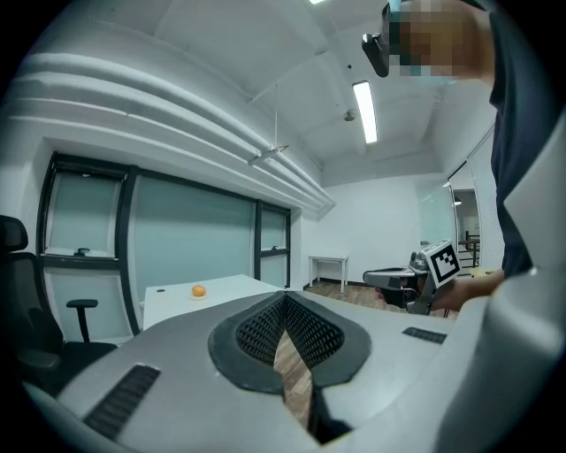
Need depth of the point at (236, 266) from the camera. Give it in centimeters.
186.4 cm
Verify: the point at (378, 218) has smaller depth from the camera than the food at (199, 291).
no
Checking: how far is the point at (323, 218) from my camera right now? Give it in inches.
136.4 in
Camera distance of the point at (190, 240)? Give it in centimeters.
136.0 cm
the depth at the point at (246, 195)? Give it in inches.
77.3 in
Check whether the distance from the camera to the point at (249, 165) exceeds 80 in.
no
